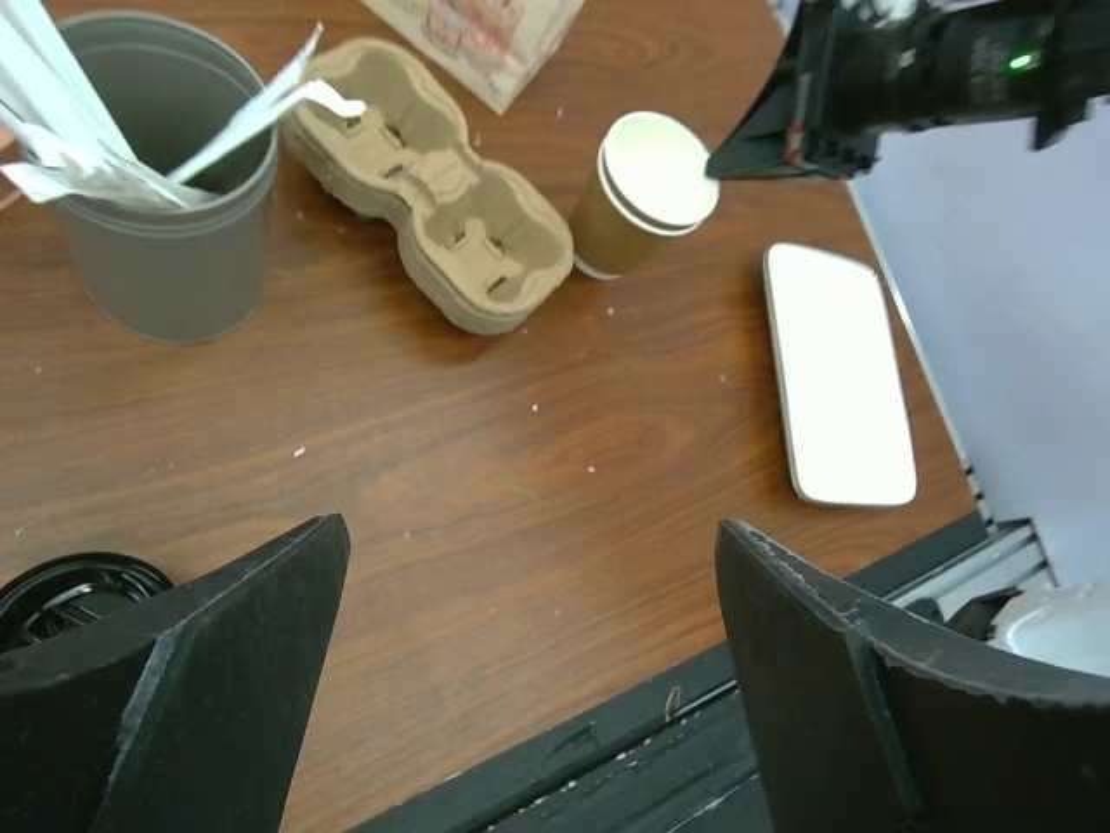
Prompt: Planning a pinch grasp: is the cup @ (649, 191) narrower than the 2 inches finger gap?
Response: no

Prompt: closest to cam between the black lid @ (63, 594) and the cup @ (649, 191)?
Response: It's the black lid.

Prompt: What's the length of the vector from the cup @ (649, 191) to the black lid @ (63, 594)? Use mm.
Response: ~416 millimetres

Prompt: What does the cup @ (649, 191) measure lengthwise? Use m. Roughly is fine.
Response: Approximately 0.12 metres.

